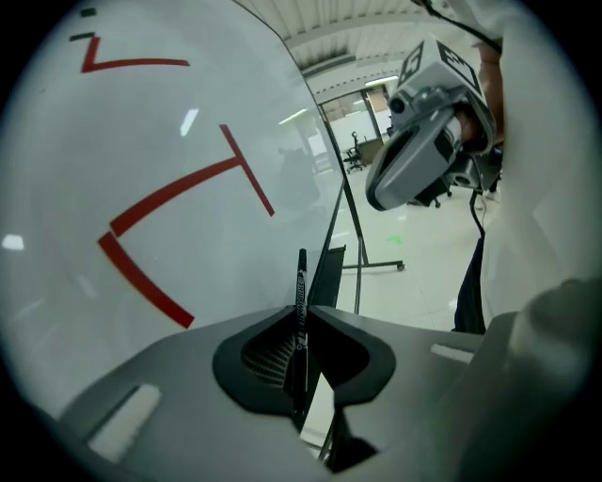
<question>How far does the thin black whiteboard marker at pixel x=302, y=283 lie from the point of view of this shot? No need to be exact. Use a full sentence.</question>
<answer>The camera sees the thin black whiteboard marker at pixel x=302, y=283 at a depth of 12 centimetres.</answer>
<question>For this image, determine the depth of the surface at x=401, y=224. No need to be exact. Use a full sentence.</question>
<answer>The distance between the lens and the surface at x=401, y=224 is 143 centimetres.</answer>
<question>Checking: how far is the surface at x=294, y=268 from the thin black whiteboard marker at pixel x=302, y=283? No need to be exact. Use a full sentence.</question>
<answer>The segment joining the surface at x=294, y=268 and the thin black whiteboard marker at pixel x=302, y=283 has a length of 9 centimetres.</answer>
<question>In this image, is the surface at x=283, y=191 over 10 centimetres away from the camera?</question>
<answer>Yes.</answer>
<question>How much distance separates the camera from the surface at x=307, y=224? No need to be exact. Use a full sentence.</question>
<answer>By my estimate, the surface at x=307, y=224 is 26 centimetres from the camera.</answer>
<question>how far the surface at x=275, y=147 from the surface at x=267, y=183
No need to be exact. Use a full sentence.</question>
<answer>The straight-line distance between the surface at x=275, y=147 and the surface at x=267, y=183 is 8 centimetres.</answer>
